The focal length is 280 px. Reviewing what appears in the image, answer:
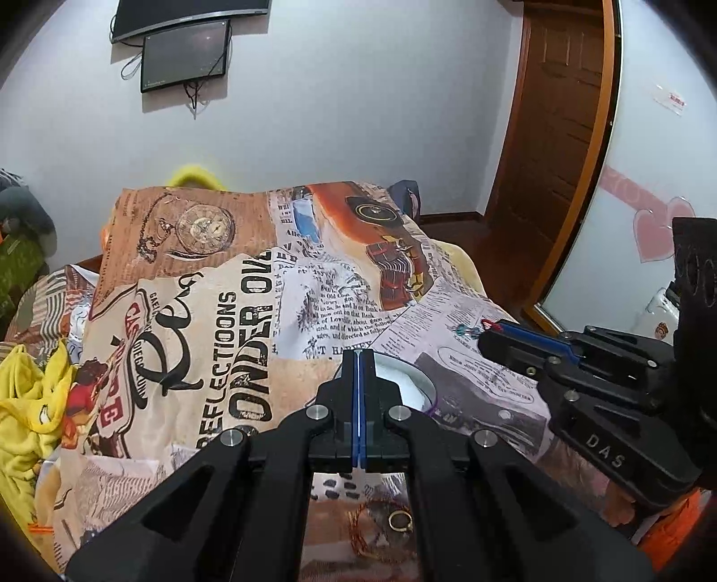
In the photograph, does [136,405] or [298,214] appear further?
[298,214]

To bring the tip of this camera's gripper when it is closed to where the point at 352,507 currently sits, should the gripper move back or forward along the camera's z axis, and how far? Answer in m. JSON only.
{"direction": "forward", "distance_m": 0.033}

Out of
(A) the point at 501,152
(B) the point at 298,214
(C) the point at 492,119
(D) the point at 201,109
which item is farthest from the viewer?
(A) the point at 501,152

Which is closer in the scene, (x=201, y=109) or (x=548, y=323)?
(x=201, y=109)

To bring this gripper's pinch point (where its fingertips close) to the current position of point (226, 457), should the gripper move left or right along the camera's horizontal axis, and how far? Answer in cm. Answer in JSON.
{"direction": "left", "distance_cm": 3.4}

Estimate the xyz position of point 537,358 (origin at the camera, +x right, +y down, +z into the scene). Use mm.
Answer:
(89, 35, 115)

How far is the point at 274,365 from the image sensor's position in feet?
0.881

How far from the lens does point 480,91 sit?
1.427m

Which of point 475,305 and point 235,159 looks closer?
point 475,305

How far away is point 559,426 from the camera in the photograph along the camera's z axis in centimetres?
7.6

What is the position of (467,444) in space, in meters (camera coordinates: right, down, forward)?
(0.031, 0.045, 0.065)

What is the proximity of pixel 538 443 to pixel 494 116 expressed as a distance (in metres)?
2.201

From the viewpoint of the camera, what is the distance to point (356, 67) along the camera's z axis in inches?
42.28

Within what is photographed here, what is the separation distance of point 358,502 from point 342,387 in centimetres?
15.3

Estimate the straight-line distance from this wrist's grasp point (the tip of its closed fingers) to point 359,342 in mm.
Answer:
193

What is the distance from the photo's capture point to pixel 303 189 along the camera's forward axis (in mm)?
784

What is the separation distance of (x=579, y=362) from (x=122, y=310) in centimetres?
56.7

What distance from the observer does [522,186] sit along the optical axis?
166.4 cm

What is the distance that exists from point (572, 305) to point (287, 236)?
1.228 m

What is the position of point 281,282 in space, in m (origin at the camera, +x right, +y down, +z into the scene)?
(-0.102, -0.008, 0.351)

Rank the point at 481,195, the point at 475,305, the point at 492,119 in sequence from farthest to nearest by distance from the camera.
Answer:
the point at 481,195
the point at 492,119
the point at 475,305

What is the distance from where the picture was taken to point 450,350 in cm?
31.5

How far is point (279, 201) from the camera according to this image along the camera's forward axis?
73.6 cm

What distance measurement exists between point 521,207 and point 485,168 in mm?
449

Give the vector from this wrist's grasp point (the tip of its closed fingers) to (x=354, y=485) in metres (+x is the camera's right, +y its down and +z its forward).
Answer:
(-0.004, 0.126, 0.053)

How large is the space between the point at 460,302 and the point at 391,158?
1387mm

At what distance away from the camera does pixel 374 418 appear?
7.9cm
